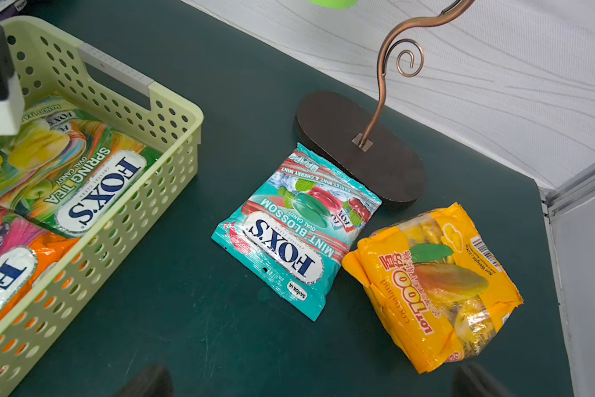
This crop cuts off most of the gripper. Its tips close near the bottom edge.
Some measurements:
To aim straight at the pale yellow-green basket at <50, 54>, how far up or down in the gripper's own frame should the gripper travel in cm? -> up 8.8
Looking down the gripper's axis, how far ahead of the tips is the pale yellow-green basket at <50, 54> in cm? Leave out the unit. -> 28.0
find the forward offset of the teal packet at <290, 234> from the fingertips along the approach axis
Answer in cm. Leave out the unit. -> 22.7
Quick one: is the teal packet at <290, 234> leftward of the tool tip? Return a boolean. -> true
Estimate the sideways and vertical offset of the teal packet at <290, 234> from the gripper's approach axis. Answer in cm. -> left 2.2, then down 8.2
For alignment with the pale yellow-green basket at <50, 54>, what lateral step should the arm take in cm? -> left 27.3
